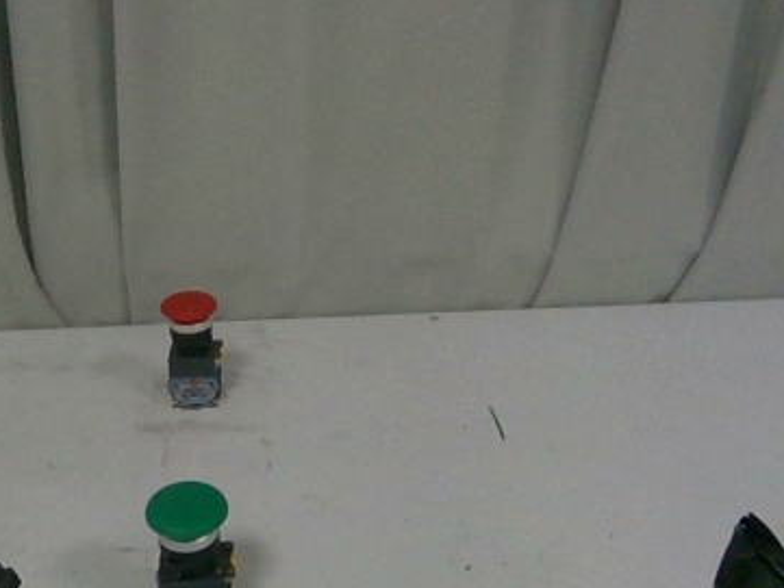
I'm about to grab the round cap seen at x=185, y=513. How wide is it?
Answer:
About 3.5 centimetres.
